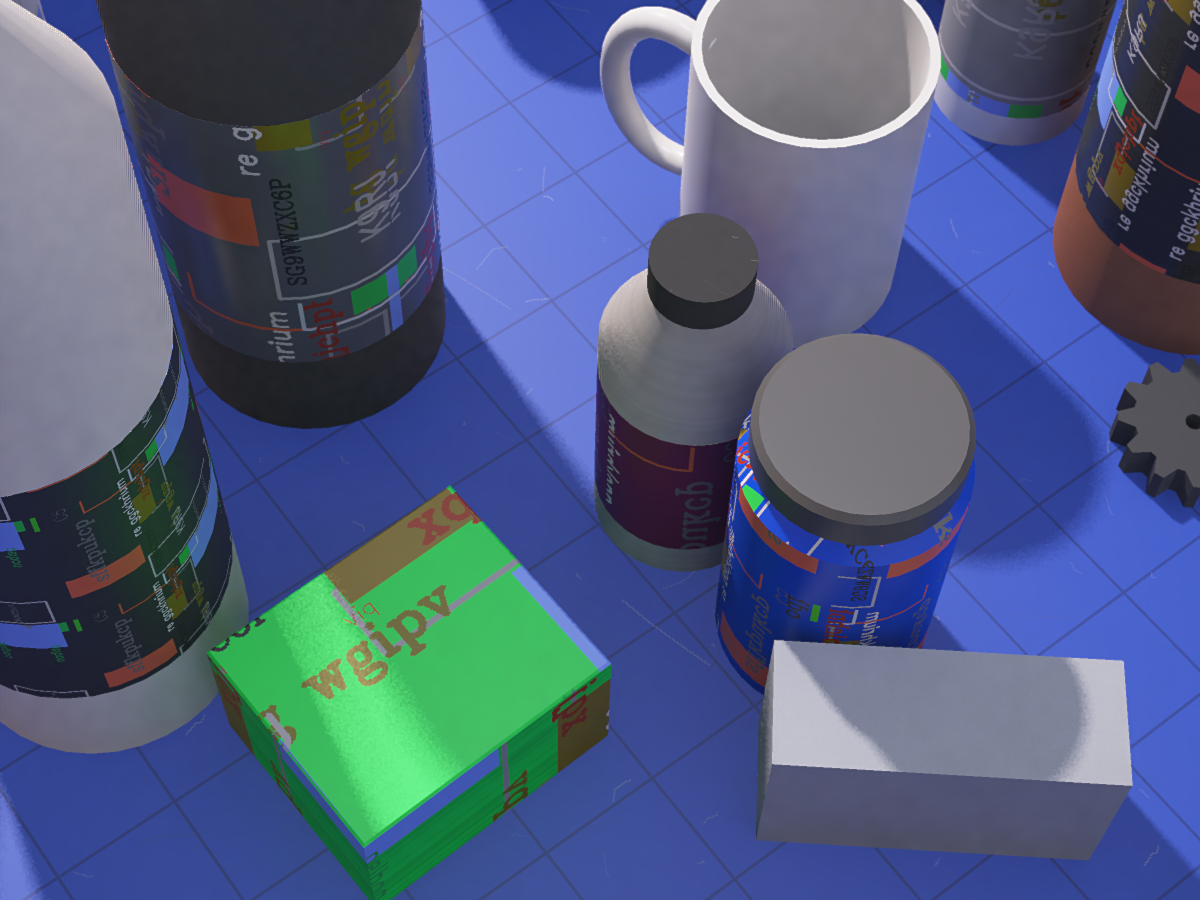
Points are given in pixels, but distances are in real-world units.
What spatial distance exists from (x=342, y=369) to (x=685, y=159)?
0.129 metres

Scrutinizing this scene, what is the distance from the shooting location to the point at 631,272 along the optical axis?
750 mm

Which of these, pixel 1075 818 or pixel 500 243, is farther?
pixel 500 243

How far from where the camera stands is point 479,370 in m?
0.729

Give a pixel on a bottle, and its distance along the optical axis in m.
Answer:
(681, 390), 0.609 m

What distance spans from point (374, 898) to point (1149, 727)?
24.0cm

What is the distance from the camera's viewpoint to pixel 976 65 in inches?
29.73

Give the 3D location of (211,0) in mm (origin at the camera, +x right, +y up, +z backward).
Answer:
(-96, 112, -541)

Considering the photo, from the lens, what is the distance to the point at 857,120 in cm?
73.4

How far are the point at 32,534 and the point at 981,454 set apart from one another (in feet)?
1.044

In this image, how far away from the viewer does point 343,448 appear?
71.2cm

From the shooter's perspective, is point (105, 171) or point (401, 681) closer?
point (105, 171)

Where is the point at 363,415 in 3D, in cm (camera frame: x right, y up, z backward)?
(-7.8, 1.1, -71.7)

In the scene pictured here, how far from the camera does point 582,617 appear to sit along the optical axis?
682mm

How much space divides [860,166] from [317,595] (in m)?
0.206

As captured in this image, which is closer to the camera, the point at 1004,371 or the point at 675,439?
the point at 675,439

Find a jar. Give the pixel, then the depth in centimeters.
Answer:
(843, 501), 56.6 centimeters

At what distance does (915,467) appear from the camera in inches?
22.50

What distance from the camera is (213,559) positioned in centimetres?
62.0
